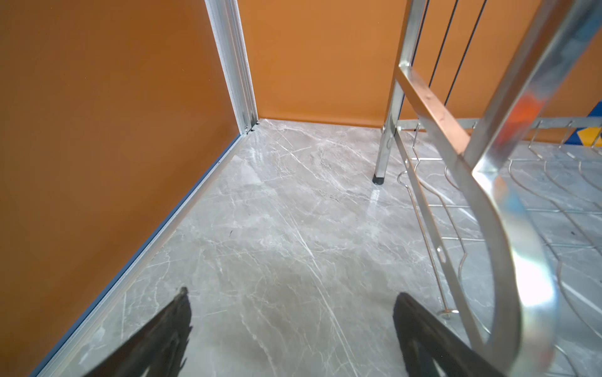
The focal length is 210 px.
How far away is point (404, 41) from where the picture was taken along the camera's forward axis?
0.677 ft

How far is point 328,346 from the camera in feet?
0.599

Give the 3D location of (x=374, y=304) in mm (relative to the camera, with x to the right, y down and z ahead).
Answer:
(77, 107, 202)

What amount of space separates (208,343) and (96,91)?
0.276 m

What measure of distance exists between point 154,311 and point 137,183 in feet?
0.525

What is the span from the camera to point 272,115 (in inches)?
20.46

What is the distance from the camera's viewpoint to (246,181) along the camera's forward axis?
1.117 ft

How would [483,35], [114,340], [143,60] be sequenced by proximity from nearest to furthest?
1. [114,340]
2. [143,60]
3. [483,35]

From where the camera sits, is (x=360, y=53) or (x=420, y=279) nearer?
(x=420, y=279)

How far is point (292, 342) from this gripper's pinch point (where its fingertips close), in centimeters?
12.2

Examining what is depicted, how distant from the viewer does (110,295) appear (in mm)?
236

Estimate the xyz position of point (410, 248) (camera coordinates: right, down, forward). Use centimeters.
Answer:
(13.3, 6.7, 23.9)

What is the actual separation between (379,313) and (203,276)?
18.5 cm

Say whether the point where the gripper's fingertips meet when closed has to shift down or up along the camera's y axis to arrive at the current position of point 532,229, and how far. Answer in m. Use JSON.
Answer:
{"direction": "up", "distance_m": 0.035}

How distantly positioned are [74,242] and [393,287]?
1.122 ft

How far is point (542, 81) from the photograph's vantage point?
0.075 m

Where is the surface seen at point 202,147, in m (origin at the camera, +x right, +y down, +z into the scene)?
(-0.173, -0.066, 0.404)

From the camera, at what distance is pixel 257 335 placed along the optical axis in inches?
7.58

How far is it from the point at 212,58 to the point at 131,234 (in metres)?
0.317

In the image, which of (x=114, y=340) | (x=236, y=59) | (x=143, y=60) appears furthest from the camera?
(x=236, y=59)

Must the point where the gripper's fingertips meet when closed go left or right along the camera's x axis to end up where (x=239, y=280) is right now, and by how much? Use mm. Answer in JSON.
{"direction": "left", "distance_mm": 58}

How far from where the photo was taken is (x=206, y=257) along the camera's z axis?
25.2 centimetres

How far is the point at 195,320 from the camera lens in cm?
20.6

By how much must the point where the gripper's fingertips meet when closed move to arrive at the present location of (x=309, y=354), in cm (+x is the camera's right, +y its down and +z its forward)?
(1.5, 8.4, 8.6)

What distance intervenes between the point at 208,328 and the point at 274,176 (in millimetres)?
206

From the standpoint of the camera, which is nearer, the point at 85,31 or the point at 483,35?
the point at 85,31
